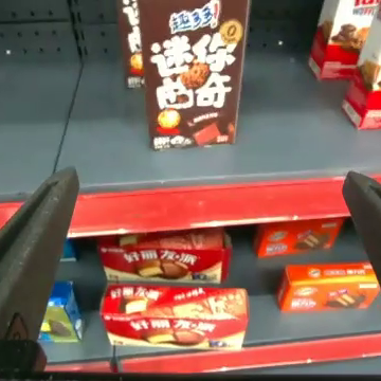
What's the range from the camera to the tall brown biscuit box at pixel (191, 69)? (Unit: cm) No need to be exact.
Approx. 31 cm

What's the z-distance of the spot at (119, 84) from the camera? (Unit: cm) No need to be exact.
Approx. 47 cm

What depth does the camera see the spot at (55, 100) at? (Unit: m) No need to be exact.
Approx. 0.44 m

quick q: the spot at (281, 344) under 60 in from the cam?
Yes

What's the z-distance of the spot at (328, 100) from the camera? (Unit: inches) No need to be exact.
Approx. 18 in

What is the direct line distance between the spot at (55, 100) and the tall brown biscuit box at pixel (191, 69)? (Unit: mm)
Approx. 216 mm

